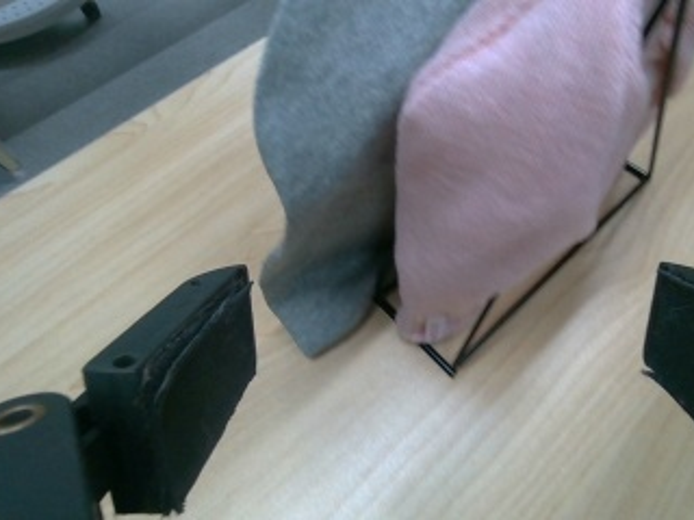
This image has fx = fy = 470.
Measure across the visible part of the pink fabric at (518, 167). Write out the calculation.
Real size ≈ 8.0 cm
Edge pixels: (397, 138), (608, 189)
Size in pixels = √((608 − 397)² + (189 − 138)²) = 217 px
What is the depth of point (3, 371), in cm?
28.4
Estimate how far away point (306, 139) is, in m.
0.168
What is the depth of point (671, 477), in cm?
22.7
